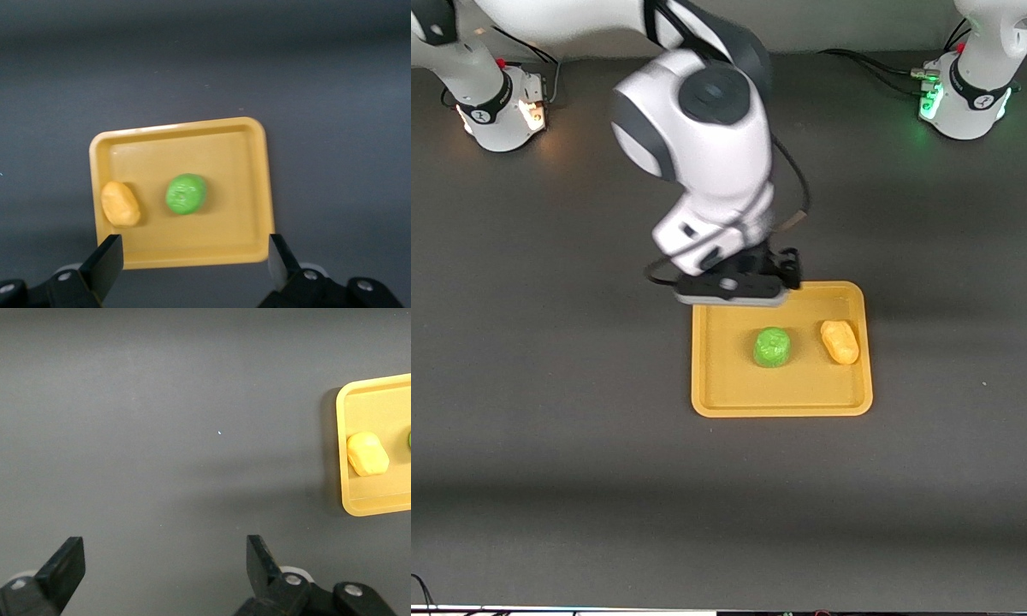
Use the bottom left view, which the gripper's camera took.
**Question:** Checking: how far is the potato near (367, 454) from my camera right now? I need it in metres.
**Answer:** 0.508

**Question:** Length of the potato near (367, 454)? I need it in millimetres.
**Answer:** 84

